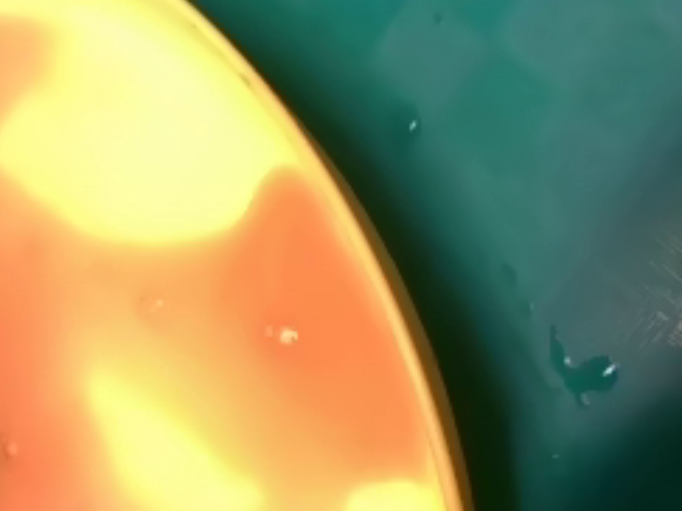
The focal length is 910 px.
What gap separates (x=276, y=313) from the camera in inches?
4.84

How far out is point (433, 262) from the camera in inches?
4.51

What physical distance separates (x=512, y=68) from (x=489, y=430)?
44 millimetres

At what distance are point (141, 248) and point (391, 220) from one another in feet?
0.126

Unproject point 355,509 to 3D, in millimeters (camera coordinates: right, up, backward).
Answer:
(2, -33, -118)

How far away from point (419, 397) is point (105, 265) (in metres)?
0.052

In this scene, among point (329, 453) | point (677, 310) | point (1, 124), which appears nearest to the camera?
point (677, 310)

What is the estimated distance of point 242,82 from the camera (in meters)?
0.124

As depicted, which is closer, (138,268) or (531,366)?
(531,366)

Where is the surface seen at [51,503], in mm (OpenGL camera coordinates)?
(-44, -38, -146)

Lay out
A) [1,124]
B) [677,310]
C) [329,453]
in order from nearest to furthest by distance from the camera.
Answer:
[677,310] < [329,453] < [1,124]

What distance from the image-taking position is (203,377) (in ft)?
0.426

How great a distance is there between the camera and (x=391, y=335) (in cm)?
11.4

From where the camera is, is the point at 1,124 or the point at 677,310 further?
the point at 1,124

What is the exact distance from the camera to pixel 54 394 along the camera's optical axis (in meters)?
0.144

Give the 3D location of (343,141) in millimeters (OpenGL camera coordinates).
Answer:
(1, 15, -120)

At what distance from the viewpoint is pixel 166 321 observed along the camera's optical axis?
0.435ft

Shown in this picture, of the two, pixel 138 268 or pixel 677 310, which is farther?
pixel 138 268

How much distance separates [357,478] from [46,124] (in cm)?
7.0

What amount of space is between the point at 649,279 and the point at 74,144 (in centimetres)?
8.5

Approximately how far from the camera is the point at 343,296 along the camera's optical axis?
11.8 cm

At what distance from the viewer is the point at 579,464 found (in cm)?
10.6
